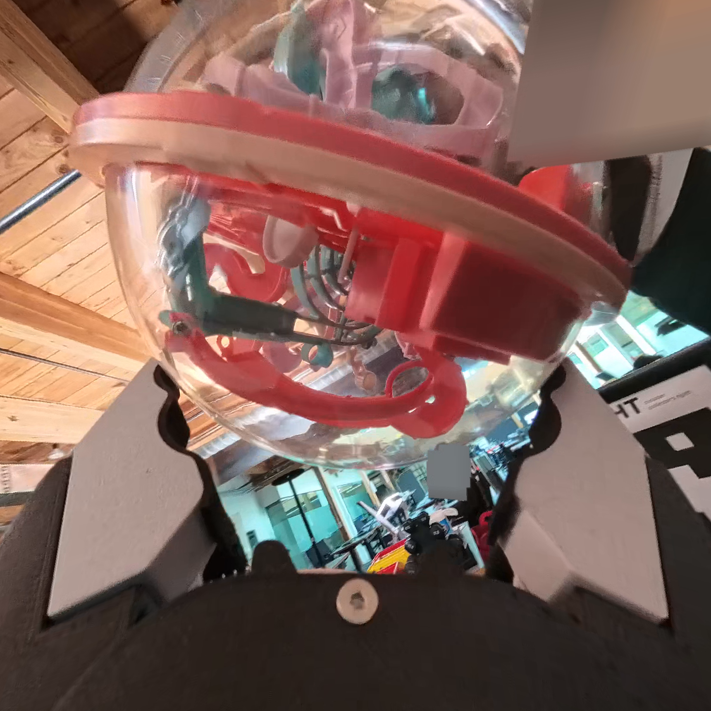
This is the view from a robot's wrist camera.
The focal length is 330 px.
The camera is separated from the wooden ceiling at (34,242) by 2.10 m.
Relative to the camera, point (377,244) sits at a depth of 0.08 m.
The image puts point (207,345) at a depth of 0.10 m.
